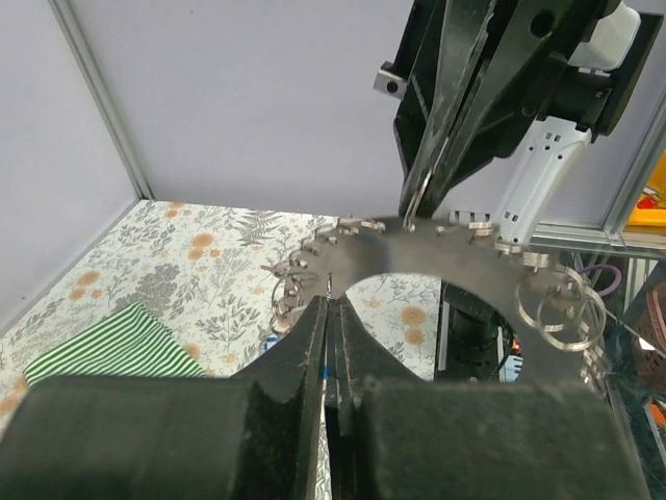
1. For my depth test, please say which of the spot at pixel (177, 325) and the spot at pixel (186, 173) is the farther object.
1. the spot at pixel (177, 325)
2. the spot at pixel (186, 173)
2
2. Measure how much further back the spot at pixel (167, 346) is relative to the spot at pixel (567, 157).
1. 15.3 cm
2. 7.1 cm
1
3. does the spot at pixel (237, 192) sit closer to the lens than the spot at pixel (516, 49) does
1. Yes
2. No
2
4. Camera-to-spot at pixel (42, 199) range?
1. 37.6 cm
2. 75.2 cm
2
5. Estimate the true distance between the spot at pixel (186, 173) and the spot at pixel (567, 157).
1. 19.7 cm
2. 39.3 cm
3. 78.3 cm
3
